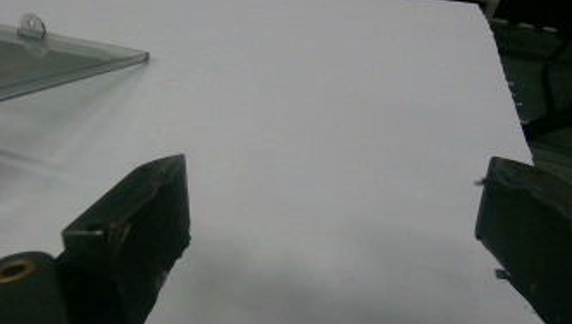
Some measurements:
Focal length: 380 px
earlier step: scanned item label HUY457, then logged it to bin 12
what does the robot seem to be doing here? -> it seems to be holding its gripper open above the work surface, maybe getting ready to pick something up, but it isn't holding anything yet.
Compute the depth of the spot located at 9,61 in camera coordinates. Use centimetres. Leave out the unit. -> 23.5
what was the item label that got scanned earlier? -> HUY457
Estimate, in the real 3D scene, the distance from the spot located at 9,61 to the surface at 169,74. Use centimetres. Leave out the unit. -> 9.9
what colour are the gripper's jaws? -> black or very dark
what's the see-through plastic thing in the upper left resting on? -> it's resting on the flat white surface.
